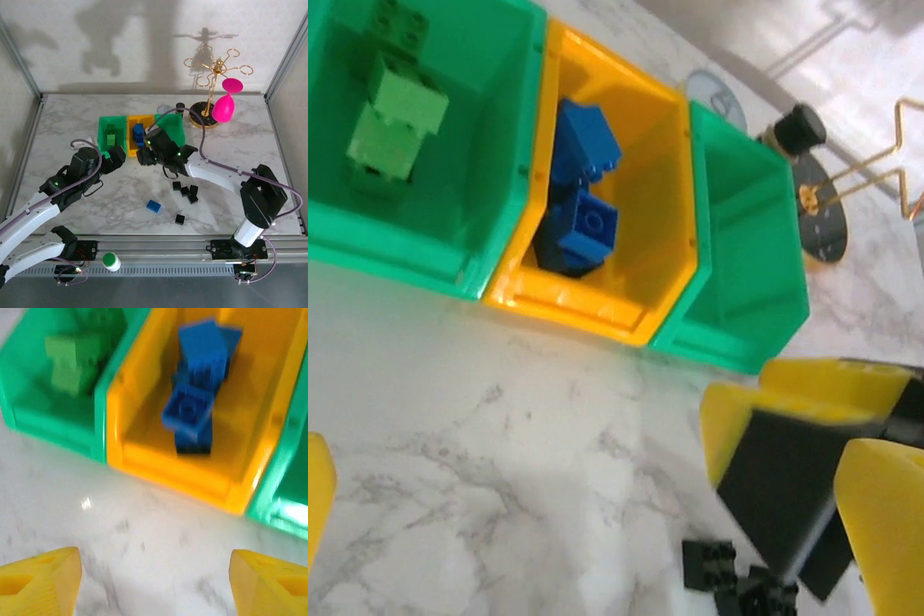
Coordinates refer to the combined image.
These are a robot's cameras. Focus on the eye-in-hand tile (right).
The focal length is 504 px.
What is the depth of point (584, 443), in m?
0.329
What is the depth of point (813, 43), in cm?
56.5
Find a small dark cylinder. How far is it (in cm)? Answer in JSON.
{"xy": [801, 127], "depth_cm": 41.0}
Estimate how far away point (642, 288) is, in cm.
34.5
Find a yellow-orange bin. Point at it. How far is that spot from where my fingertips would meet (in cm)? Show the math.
Where the fingertips would meet: pixel (584, 462), depth ~ 9.5 cm
Yellow-orange bin: pixel (593, 301), depth ~ 31.0 cm
Forward = object depth - fingertip depth = 31.0 - 9.5 = 21.5 cm
Right of the fingertips ~ 0.8 cm
Down from the fingertips ~ -3.2 cm
Straight-line distance = sqrt(forward**2 + right**2 + down**2) = sqrt(21.5**2 + 0.8**2 + (-3.2)**2) = 21.8 cm
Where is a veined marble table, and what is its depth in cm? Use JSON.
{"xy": [427, 385], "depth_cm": 28.2}
